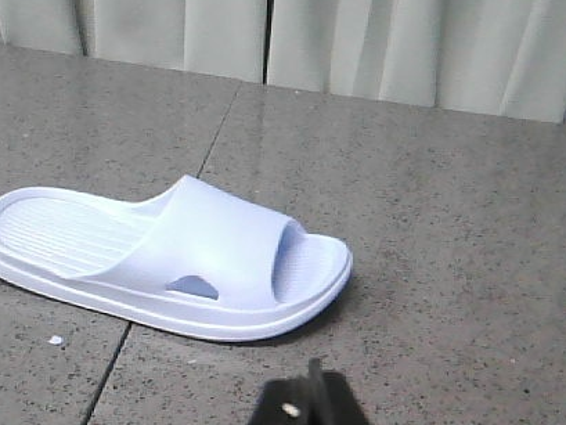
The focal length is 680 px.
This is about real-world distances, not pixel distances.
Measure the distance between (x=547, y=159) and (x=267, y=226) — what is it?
359 mm

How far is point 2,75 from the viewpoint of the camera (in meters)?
0.703

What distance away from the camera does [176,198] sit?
42.4 cm

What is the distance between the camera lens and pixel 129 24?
2.455 feet

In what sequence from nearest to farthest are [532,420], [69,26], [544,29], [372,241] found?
[532,420]
[372,241]
[544,29]
[69,26]

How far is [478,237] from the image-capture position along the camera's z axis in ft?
1.742

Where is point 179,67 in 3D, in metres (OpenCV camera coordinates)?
(-0.115, -0.161, 0.769)

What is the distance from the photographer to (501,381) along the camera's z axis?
397mm

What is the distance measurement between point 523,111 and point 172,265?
49.6cm

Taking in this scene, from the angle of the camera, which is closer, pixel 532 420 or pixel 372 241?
pixel 532 420

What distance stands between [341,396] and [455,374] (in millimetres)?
319

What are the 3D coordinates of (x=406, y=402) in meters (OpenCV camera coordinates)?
(0.069, 0.106, 0.377)

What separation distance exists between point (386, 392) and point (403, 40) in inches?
17.32

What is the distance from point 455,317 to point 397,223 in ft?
0.374

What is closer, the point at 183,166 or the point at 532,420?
the point at 532,420

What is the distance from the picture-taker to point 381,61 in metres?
0.741

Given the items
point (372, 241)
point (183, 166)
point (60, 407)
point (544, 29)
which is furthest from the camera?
point (544, 29)

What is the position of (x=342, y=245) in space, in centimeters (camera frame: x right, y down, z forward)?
(3.9, 2.2, 44.6)

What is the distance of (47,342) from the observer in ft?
1.283

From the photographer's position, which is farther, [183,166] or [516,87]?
[516,87]

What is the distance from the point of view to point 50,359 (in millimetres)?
380

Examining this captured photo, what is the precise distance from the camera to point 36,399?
35.4 cm

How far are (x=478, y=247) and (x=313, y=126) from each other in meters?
0.226
